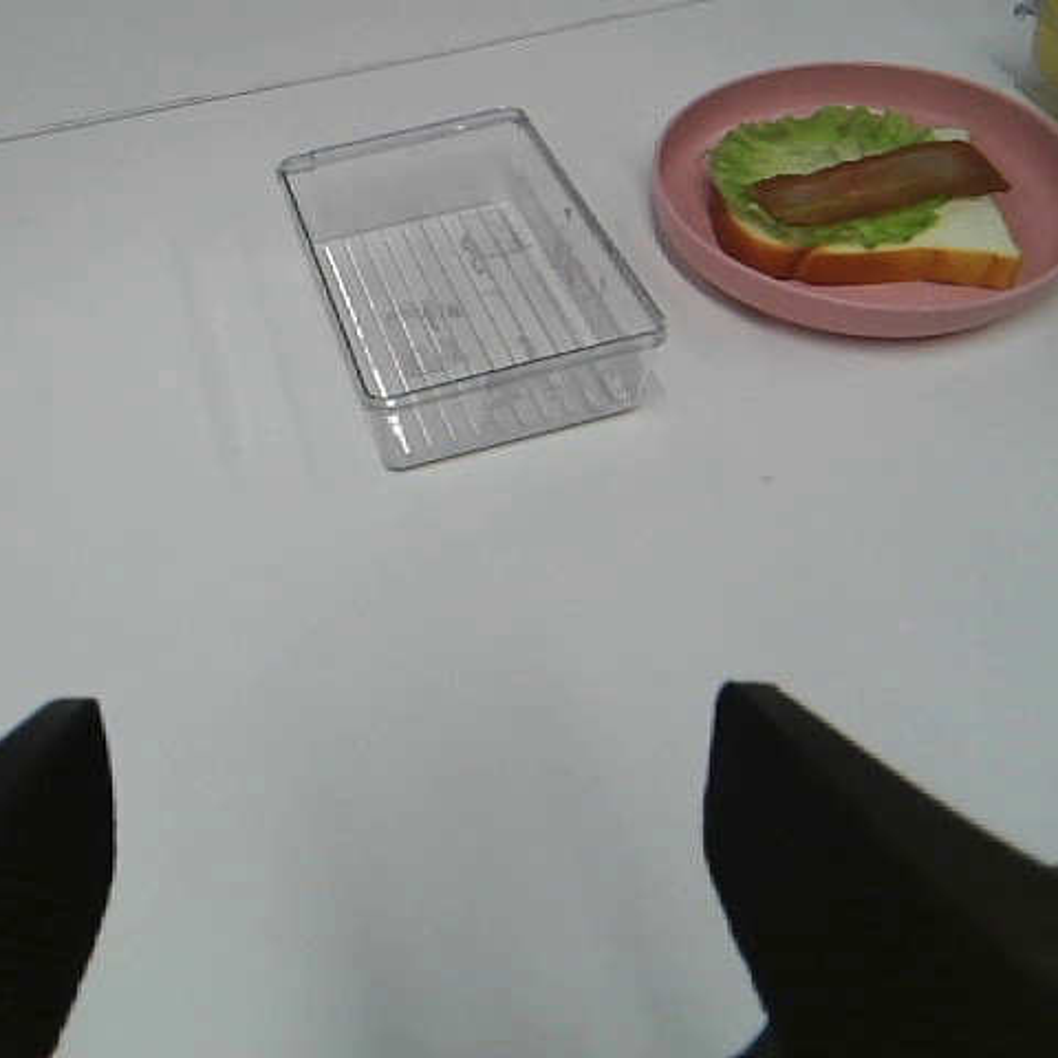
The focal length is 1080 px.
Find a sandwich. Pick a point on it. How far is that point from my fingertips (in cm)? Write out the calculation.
Where the fingertips would meet: pixel (401, 766), depth: about 12.1 cm
Sandwich: pixel (838, 192), depth: about 53.3 cm
Forward = object depth - fingertip depth = 53.3 - 12.1 = 41.2 cm
Right of the fingertips: about 21.2 cm
Down from the fingertips: about -17.2 cm
Straight-line distance = sqrt(forward^2 + right^2 + down^2) = sqrt(41.2^2 + 21.2^2 + (-17.2)^2) = 49.4 cm
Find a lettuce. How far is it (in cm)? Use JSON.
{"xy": [838, 133], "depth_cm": 57.5}
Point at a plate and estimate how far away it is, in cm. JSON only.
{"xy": [1050, 208], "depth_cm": 54.3}
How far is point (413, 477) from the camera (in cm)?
47.5
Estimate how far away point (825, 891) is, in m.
0.09
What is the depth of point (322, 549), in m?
0.45
